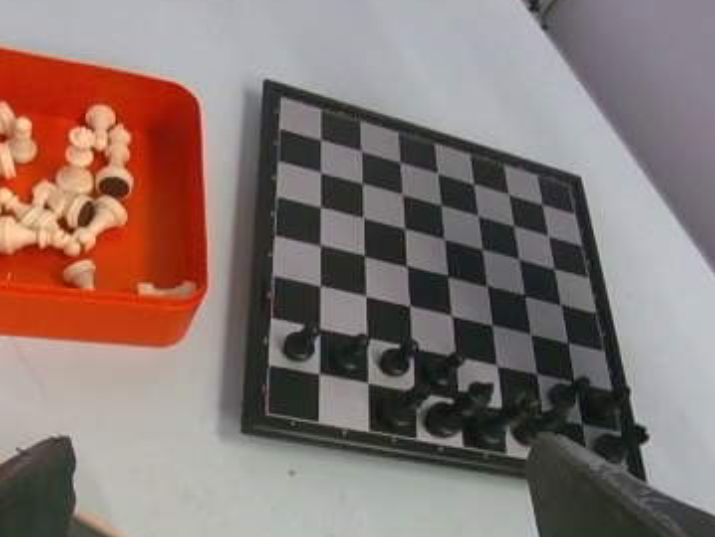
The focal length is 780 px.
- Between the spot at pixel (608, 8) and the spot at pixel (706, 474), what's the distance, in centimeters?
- Estimated: 54.9 cm.
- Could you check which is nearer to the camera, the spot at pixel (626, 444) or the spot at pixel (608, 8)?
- It's the spot at pixel (626, 444).
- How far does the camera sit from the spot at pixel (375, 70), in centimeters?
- About 75.2 cm from the camera.
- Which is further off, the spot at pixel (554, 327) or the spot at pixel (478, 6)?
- Farther: the spot at pixel (478, 6)
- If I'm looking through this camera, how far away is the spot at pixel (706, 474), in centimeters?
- Roughly 64.0 cm from the viewpoint.
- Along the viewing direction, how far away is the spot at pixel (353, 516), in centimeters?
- 48.9 cm.
